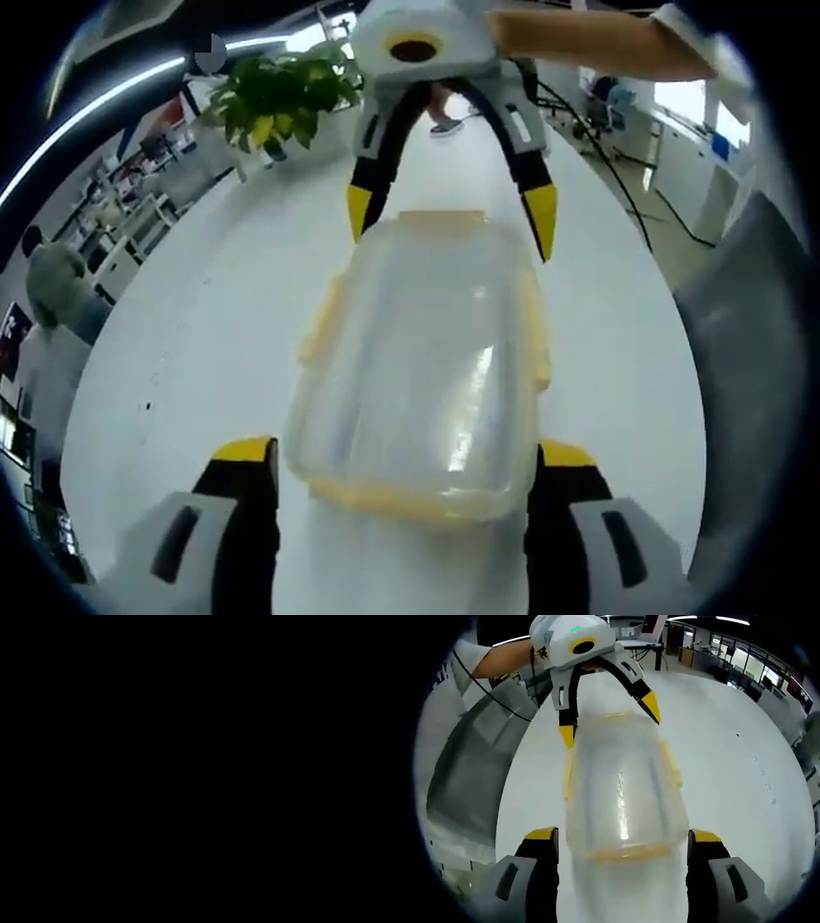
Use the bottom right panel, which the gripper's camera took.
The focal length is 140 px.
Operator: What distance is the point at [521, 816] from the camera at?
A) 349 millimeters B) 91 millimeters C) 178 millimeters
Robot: C
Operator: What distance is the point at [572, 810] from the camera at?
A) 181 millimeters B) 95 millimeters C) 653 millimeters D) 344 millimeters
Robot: A
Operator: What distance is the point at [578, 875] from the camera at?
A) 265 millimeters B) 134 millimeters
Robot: B
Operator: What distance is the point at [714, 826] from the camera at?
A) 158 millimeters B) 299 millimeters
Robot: A
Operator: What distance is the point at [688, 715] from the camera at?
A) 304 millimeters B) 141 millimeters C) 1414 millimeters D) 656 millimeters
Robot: A
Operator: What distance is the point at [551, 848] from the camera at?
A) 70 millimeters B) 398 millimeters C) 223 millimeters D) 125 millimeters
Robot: A
